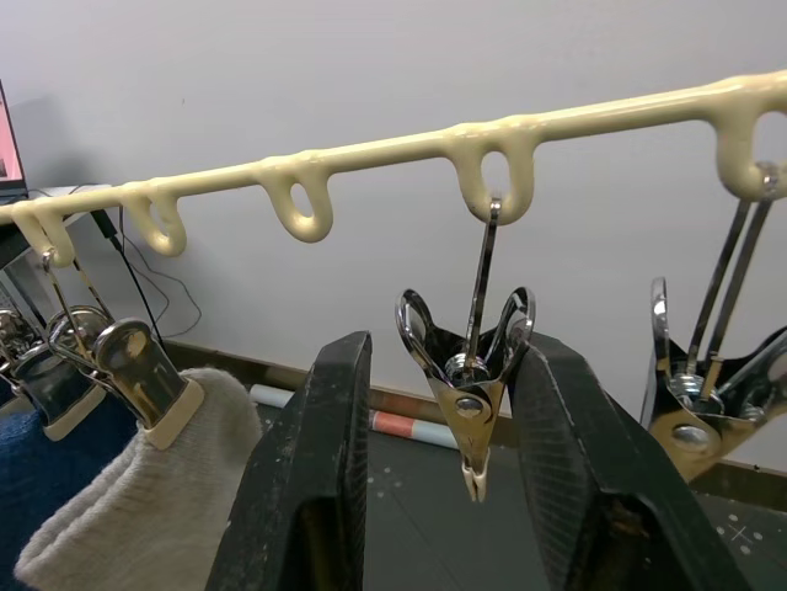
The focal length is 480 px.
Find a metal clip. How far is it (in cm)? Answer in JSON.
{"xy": [469, 368], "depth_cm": 9.9}
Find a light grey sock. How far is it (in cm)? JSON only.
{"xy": [143, 530], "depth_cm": 13.8}
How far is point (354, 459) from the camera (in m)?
0.068
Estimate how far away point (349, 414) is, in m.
0.072
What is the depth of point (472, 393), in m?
0.098
